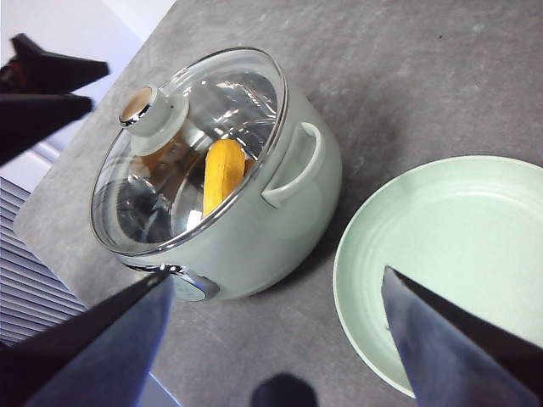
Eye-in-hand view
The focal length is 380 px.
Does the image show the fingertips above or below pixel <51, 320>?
above
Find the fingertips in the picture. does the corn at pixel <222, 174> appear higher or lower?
higher
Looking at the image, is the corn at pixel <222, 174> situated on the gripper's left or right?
left
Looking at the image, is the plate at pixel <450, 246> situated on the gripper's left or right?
right
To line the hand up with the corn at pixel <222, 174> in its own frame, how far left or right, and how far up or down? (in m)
left: 0.057 m, down: 0.045 m
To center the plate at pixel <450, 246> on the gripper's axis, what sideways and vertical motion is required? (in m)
right: 0.144 m, down: 0.078 m
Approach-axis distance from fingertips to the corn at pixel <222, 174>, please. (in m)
0.268 m
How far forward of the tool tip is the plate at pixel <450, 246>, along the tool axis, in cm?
17.1 cm
